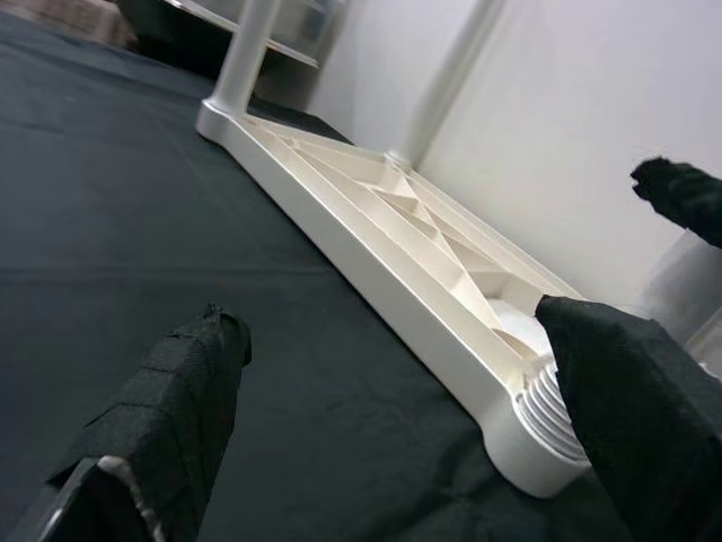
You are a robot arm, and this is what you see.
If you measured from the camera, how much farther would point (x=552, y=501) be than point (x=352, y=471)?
The camera's distance to point (x=552, y=501) is greater than its distance to point (x=352, y=471) by 0.056m.
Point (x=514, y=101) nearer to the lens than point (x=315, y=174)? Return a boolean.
false
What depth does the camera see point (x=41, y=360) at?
From the lens, point (x=41, y=360) is about 0.212m away.
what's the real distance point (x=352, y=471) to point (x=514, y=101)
The distance of point (x=352, y=471) from point (x=514, y=101) is about 0.674m.
